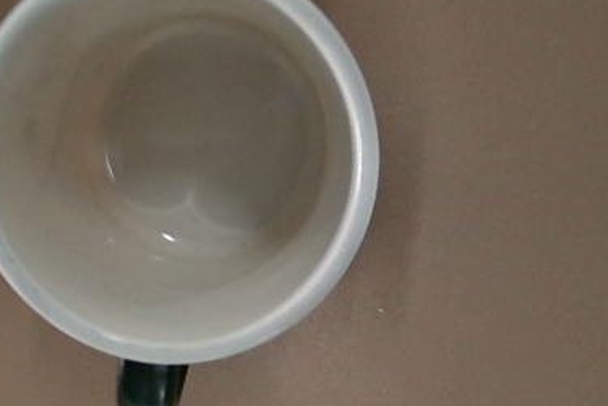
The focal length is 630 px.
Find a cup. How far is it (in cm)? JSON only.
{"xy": [169, 138], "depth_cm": 22.3}
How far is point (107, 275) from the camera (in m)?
0.18
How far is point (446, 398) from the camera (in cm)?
23.9
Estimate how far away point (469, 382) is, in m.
0.24
